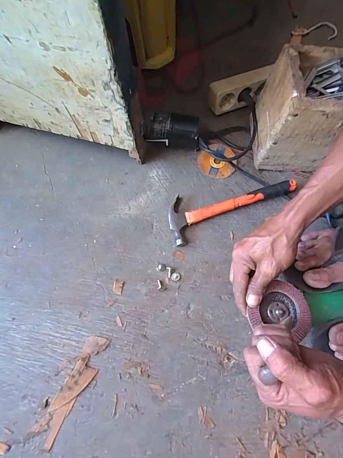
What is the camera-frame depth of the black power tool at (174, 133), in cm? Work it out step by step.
Edge pixels: (144, 129), (199, 133)
Real span parallel to the image plane ≈ 11.6 cm
Span in pixels = √((199 - 144)² + (133 - 129)²) = 55 px
Focal length ≈ 260 px
Depth = focal length × real span / span in pixels = 260 × 11.6 / 55 = 54.8 cm
